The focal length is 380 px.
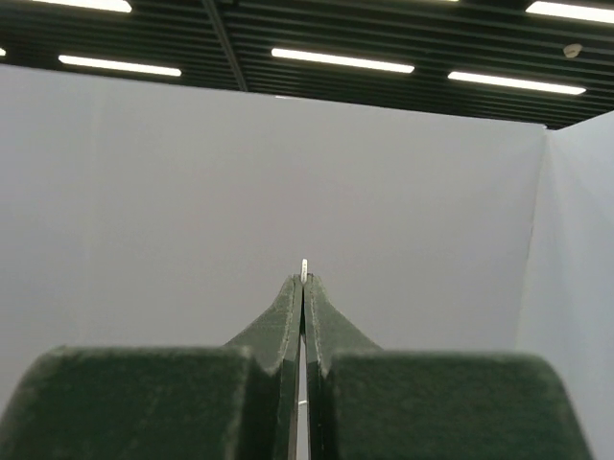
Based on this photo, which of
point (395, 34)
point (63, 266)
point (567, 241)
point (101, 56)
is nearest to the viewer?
point (567, 241)

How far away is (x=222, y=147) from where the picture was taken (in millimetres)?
685

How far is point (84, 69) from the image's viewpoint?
362.1cm

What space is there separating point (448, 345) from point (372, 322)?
0.491 feet

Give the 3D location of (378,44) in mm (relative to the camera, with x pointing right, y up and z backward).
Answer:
(520, 1389, -2740)

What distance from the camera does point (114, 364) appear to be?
1.33 inches

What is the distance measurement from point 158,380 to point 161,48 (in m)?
3.684

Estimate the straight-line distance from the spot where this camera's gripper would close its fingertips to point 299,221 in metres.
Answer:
0.547

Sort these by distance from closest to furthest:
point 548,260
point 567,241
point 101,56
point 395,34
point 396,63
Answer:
point 567,241
point 548,260
point 395,34
point 396,63
point 101,56

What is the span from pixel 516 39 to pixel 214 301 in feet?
9.100

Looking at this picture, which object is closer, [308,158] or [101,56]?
[308,158]

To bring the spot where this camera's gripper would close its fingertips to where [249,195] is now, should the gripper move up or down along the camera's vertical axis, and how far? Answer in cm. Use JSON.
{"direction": "up", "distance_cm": 8.9}

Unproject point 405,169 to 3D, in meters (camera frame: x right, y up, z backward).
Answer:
(0.179, 0.119, -0.687)

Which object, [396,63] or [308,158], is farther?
[396,63]

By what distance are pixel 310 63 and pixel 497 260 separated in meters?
2.956

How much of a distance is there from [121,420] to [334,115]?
69.3 cm

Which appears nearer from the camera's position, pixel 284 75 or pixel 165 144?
pixel 165 144

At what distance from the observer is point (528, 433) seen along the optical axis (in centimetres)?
3.0

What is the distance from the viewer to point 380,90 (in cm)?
361.9

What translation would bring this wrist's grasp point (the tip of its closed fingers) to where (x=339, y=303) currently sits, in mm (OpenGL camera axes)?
(61, -110, -555)

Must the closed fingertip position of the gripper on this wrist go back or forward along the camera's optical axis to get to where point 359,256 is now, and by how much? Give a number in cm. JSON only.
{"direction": "forward", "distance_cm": 55.0}

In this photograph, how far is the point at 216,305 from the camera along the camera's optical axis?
2.310 ft

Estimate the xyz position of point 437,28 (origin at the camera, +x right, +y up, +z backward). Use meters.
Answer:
(0.839, 1.325, -2.399)

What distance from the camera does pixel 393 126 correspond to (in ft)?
2.237

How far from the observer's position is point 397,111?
2.233ft

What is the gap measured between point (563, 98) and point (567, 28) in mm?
1220

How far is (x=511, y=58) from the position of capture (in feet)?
9.064
